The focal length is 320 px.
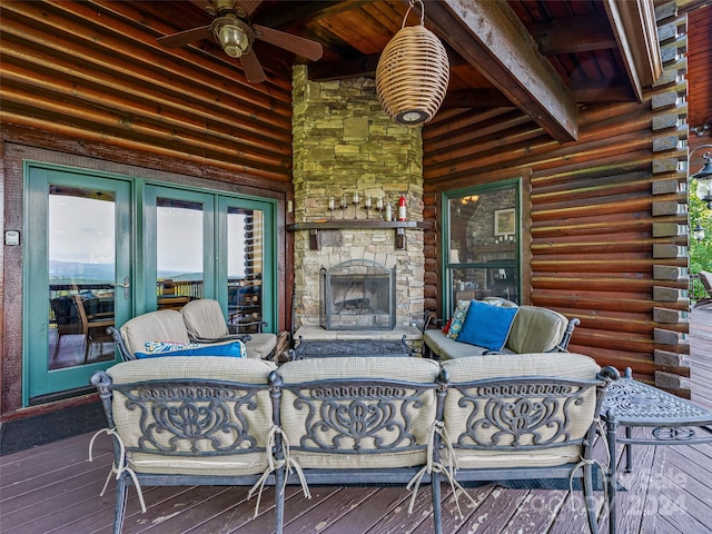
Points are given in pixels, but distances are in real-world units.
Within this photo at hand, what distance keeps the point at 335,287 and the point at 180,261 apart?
6.39 feet

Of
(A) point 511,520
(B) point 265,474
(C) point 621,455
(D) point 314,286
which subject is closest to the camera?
(B) point 265,474

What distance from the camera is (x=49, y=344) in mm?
2977

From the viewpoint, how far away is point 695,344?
15.5 feet

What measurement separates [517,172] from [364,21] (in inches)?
95.3

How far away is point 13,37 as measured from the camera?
104 inches

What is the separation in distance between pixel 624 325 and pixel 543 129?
2.17 m

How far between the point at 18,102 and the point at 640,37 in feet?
16.3

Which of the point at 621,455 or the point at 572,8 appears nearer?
the point at 621,455

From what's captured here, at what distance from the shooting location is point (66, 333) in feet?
10.2

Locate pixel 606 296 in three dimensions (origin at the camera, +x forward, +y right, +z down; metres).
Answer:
(3.25, 2.54, 0.30)

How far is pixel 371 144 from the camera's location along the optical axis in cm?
447

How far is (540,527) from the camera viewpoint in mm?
1516

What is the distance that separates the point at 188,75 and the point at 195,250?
1992 mm

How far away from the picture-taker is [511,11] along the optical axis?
218cm

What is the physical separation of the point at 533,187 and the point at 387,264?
1.97 m

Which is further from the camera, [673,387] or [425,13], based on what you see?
[673,387]

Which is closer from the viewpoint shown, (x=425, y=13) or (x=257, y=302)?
(x=425, y=13)

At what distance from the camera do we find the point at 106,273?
10.9 ft

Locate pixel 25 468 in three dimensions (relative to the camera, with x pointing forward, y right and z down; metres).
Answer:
(1.98, -2.04, 1.24)

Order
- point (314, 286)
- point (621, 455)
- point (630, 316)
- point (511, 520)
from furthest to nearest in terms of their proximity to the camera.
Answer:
point (314, 286) → point (630, 316) → point (621, 455) → point (511, 520)

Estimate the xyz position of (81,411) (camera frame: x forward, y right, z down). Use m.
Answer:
(2.88, -2.46, 1.29)

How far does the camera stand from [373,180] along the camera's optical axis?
4461 millimetres
